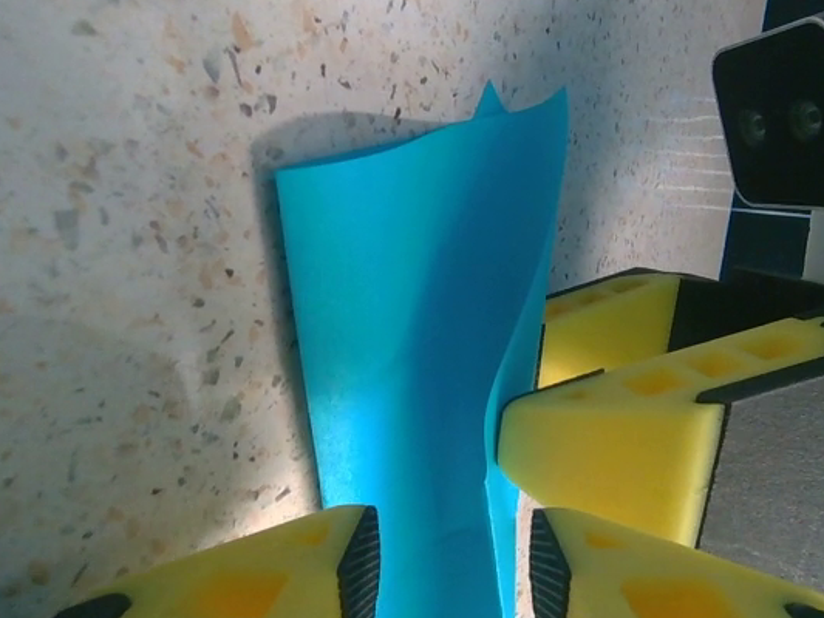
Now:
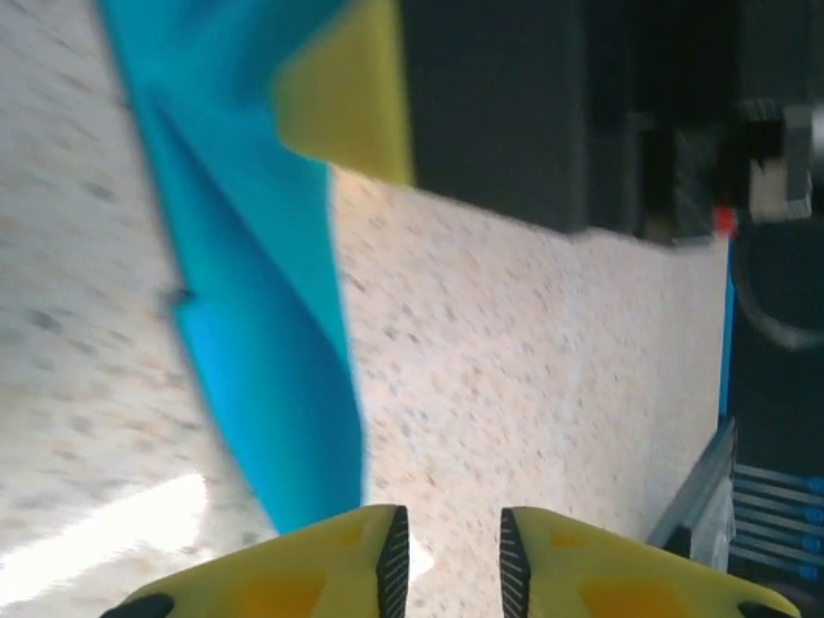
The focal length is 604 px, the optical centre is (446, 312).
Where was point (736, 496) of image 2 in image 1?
hidden
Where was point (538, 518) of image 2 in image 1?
on the gripper
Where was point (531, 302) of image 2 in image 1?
hidden
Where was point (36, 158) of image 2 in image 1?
hidden
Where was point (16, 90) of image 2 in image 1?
[197, 530]
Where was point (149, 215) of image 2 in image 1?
hidden
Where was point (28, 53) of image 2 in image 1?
[214, 484]
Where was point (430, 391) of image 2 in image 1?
out of view
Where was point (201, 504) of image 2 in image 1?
out of view
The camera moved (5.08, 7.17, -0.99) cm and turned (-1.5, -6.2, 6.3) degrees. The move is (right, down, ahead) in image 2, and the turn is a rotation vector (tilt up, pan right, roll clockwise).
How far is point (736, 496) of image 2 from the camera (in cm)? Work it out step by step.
Same point in image 1: hidden, so can't triangulate
Estimated depth ≈ 70.7 cm
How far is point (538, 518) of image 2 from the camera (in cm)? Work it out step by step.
Same point in image 1: it moves with the camera, so can't triangulate
Estimated depth ≈ 8.2 cm
